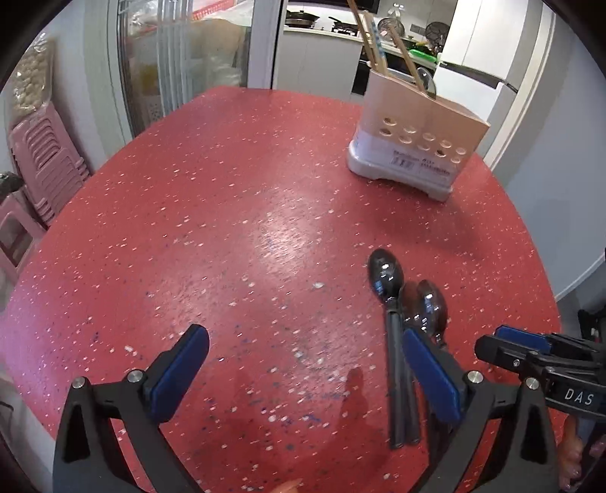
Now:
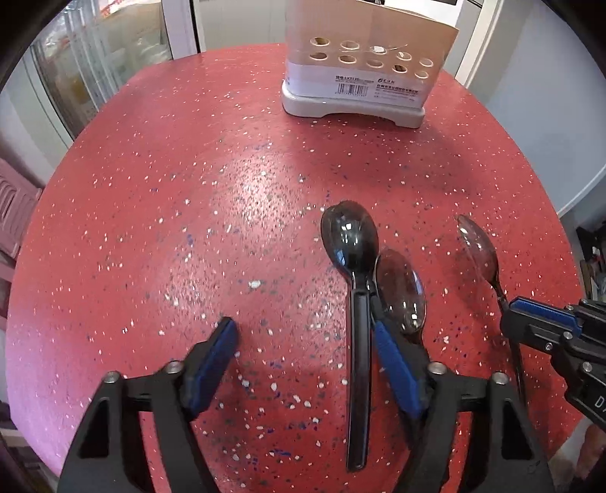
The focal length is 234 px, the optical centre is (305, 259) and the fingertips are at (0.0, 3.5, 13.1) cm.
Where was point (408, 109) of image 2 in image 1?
[440, 185]
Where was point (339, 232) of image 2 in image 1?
[378, 269]
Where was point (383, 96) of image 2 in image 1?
[424, 172]
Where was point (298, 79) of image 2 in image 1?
[367, 147]
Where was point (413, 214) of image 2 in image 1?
[431, 265]
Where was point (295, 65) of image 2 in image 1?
[366, 134]
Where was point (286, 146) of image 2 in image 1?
[346, 196]
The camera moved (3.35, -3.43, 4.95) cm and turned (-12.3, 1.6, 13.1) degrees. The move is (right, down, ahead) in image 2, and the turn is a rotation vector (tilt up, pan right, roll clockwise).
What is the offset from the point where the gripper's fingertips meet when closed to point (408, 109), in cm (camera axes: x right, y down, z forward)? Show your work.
Match in image 1: (440, 185)
Lens distortion: too large to triangulate
Estimated depth ≈ 18.7 cm
Right of the camera ≈ 10.6 cm
Down from the camera ≈ -15.4 cm
Offset = (right, down, depth) − fingertips = (10.6, -15.4, 18.7) − (0.0, 3.5, 13.1) = (10.6, -18.9, 5.6) cm
Between the fingers? no
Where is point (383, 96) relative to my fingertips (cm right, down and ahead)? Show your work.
Match in image 1: (424, 172)
Lens distortion: too large to triangulate
Estimated depth ≈ 17.6 cm
Right of the camera ≈ 7.5 cm
Down from the camera ≈ -15.7 cm
Offset = (right, down, depth) − fingertips = (7.5, -15.7, 17.6) − (0.0, 3.5, 13.1) = (7.5, -19.2, 4.5) cm
Between the fingers? no
